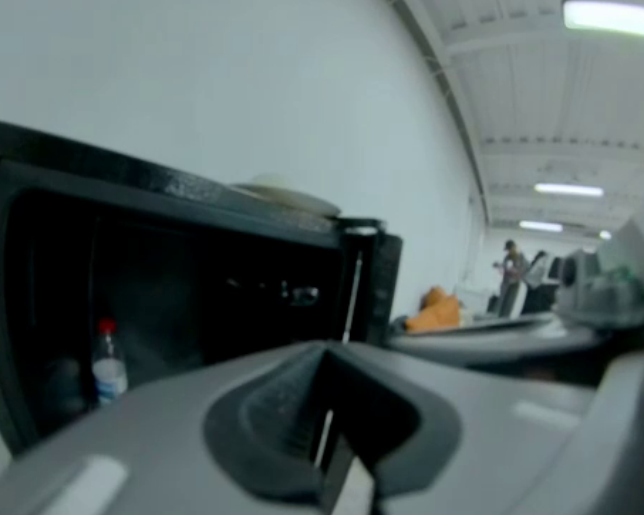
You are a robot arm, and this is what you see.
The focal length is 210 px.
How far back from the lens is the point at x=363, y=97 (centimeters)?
About 78.5 centimeters
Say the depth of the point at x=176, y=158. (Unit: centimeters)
About 38.3 centimeters
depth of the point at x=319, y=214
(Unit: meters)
About 0.233 meters
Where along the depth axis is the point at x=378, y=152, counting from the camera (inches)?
About 36.3 inches
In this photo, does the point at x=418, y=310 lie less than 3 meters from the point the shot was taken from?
Yes
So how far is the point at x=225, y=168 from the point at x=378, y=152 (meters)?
About 0.738 meters
